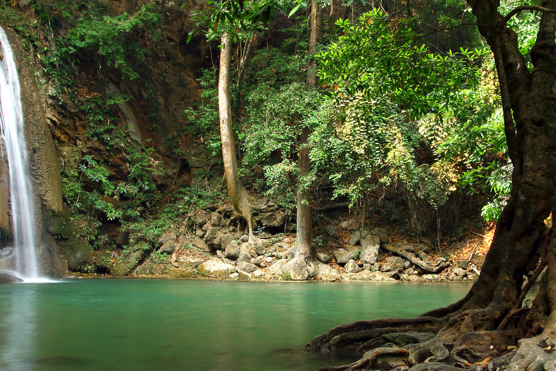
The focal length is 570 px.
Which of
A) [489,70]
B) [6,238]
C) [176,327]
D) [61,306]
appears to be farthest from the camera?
[6,238]

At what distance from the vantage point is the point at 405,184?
19.4 m

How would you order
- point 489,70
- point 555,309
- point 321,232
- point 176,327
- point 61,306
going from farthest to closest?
point 321,232, point 489,70, point 61,306, point 176,327, point 555,309

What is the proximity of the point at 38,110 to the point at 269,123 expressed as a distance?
27.4ft

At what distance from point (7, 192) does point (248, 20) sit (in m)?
16.6

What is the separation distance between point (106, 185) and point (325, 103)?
31.7 feet

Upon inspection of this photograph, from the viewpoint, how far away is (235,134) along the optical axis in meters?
24.1

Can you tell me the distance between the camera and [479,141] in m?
12.4

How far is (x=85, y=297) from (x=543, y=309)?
10.9 m

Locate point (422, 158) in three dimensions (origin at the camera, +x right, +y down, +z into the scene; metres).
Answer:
(5.90, -1.07, 22.82)

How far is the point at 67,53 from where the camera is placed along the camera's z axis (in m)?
23.1

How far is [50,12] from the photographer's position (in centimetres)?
2340

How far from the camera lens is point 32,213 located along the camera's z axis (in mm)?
19854

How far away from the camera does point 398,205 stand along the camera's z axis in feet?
74.9

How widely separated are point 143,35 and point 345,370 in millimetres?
24090

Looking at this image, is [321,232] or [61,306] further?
[321,232]

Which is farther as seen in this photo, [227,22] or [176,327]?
[176,327]

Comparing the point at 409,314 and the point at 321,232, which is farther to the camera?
the point at 321,232

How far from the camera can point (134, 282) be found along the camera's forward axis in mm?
19058

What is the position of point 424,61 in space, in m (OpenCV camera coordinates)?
(2.15, -1.79, 8.27)

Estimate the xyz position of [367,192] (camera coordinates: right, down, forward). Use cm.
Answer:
(345, 29, 2147)

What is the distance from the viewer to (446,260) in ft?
66.7

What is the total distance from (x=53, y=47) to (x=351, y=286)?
14.9 metres
